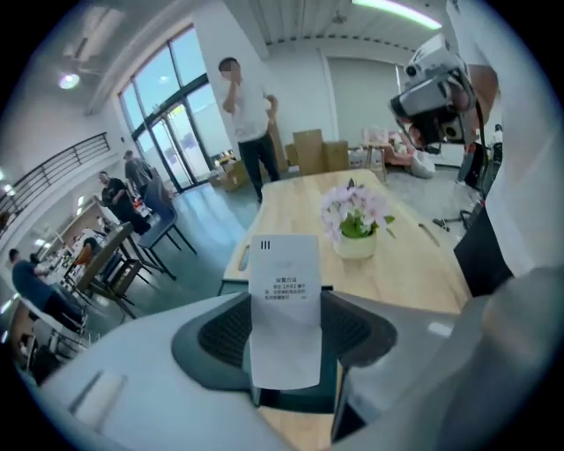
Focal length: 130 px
**am i right that the spot at (x=396, y=296) is further from camera than the spot at (x=194, y=289)**
nope

**what depth is the spot at (x=181, y=160) at**
Looks like 3.06m.

**Report the depth value at the spot at (x=346, y=166).**
2.29m.

**From the camera's point of view, is the spot at (x=317, y=149) more than 1m away?**
yep

**From this vantage point, how far off is the spot at (x=393, y=266)?**
0.30m from the camera.

**Work out how far the spot at (x=198, y=140) is from the camera's viewpoint.**
The spot at (x=198, y=140) sits about 2.74m away.

**Please estimate how far the spot at (x=194, y=289) lies from the spot at (x=346, y=166).**
Around 2.89m, point to point.

